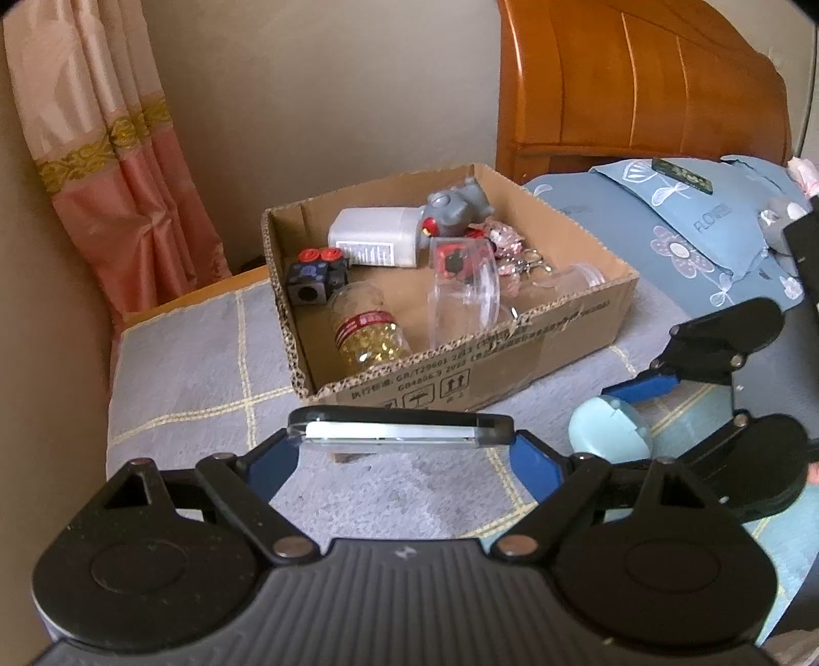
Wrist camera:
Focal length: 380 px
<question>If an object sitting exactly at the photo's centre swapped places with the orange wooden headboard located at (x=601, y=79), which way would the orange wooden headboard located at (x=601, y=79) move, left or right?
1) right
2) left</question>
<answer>2</answer>
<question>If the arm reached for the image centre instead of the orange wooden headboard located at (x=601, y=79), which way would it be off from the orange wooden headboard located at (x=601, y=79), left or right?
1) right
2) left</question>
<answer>2</answer>
